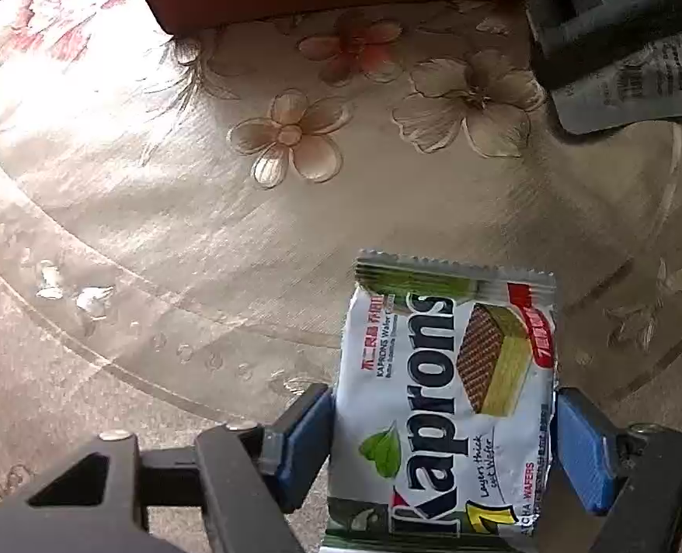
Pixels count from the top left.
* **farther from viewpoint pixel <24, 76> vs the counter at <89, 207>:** pixel <24, 76>
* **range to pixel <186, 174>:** 199 millimeters
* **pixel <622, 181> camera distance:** 176 millimeters
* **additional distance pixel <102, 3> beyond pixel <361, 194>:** 56 millimeters
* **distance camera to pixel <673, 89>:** 176 millimeters
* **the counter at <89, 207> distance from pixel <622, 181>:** 190 millimeters
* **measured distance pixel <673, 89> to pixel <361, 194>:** 119 millimeters
